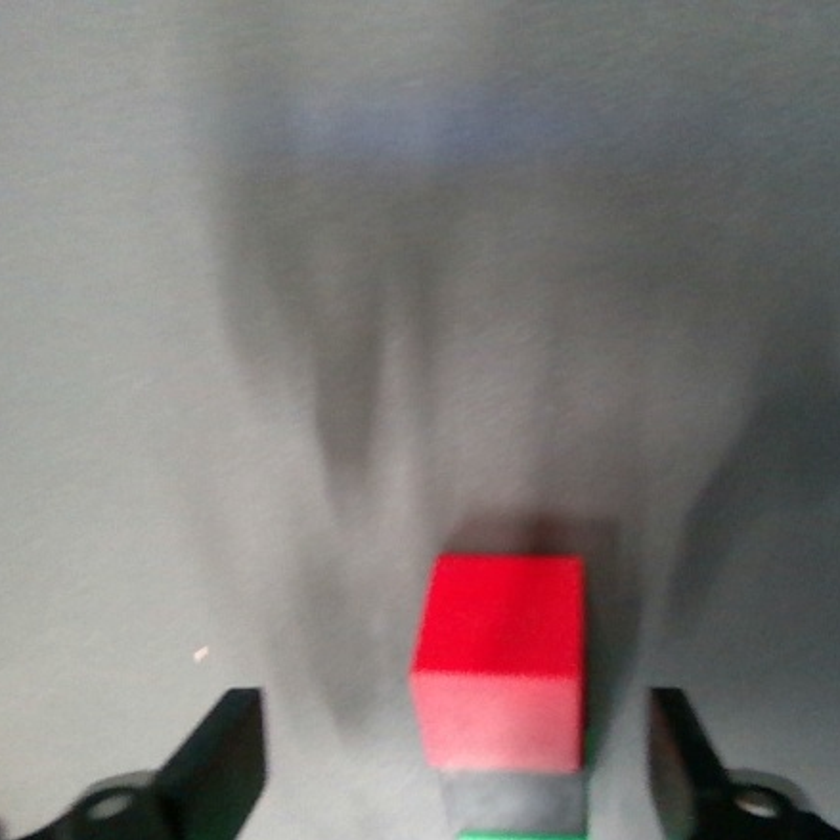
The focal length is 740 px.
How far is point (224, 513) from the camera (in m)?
0.173
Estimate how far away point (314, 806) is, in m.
0.244
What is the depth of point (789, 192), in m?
0.121
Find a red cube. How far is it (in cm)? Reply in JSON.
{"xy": [498, 664], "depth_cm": 15.0}
